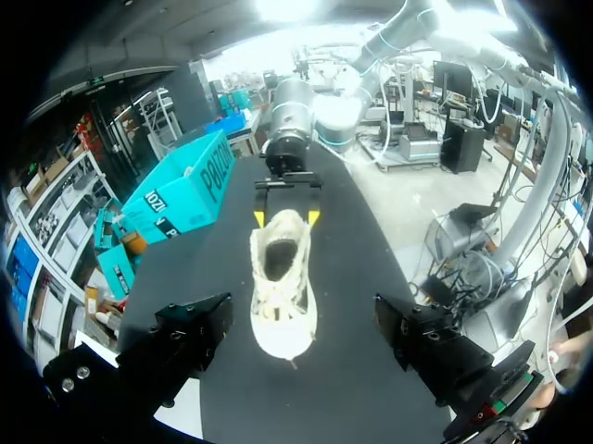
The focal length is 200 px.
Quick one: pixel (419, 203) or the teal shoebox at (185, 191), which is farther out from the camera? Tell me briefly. The farther one is pixel (419, 203).
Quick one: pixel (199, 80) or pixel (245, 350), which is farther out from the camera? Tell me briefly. The farther one is pixel (199, 80).
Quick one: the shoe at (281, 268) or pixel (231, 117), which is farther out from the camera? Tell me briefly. The farther one is pixel (231, 117).
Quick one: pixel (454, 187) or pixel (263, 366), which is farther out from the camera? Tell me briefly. The farther one is pixel (454, 187).
